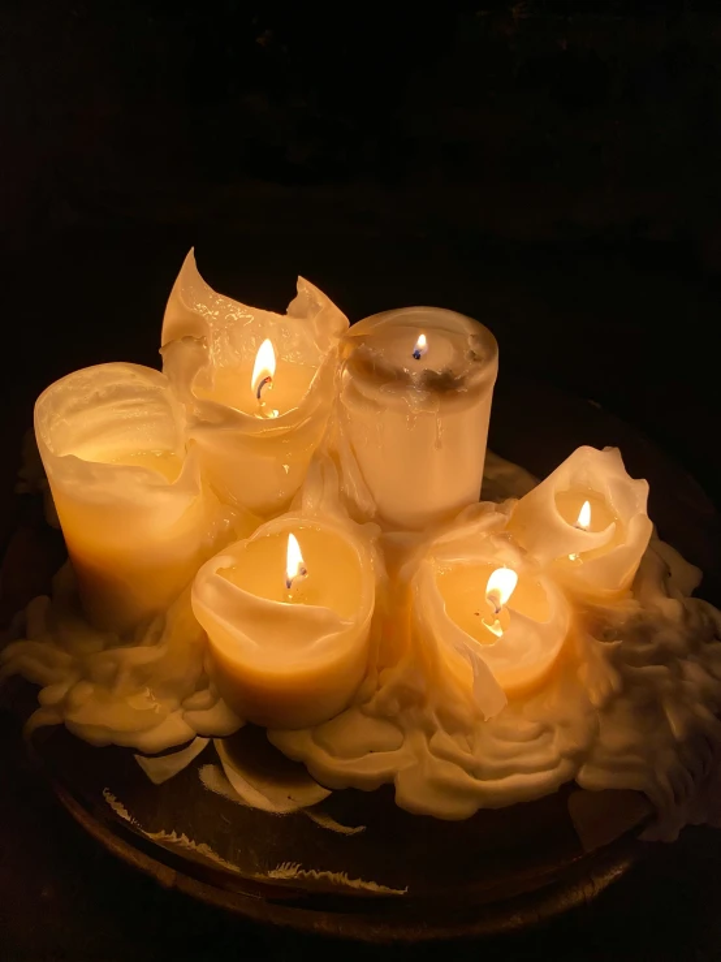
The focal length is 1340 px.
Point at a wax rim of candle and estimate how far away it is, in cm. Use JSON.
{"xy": [271, 607], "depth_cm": 49.8}
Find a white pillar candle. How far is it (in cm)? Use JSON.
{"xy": [124, 488], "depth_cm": 52.6}
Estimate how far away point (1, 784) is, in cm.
58.3
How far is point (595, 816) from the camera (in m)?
0.53
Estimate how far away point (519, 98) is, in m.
0.72
